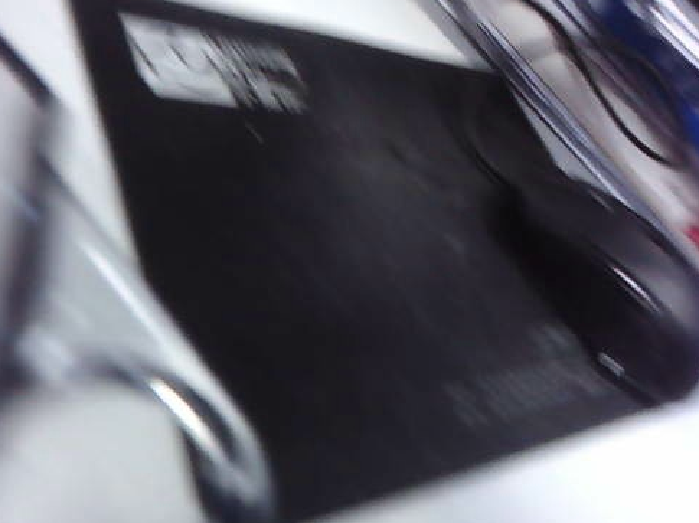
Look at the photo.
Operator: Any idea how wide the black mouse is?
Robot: Roughly 2.1 inches.
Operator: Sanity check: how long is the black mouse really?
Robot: Roughly 4.1 inches.
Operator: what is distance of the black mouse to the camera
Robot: Roughly 10.4 inches.
